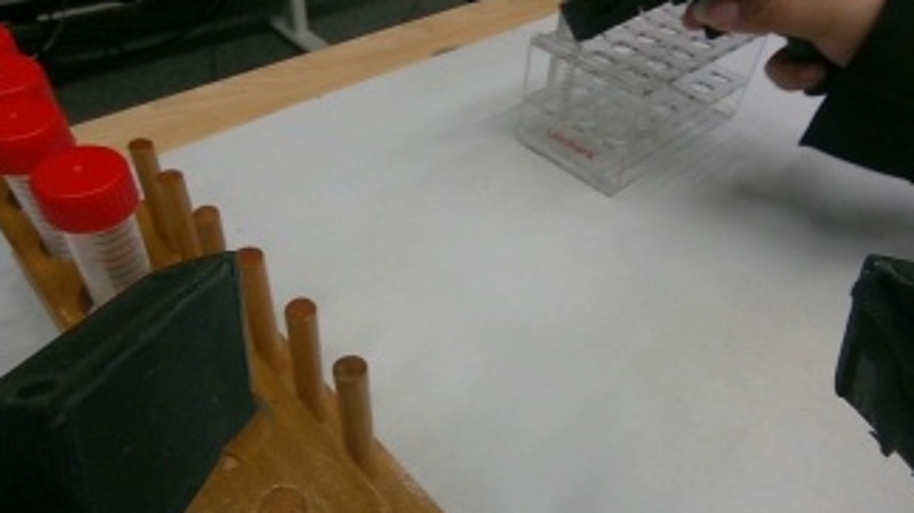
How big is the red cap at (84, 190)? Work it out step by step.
Real size ~ 2.1 cm
Opposite edges: (70, 148), (97, 228)
Size in pixels = sqrt((97 - 70)**2 + (228 - 148)**2) = 84 px
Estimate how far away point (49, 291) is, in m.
0.172
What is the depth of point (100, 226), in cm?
14.4
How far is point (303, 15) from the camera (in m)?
1.762
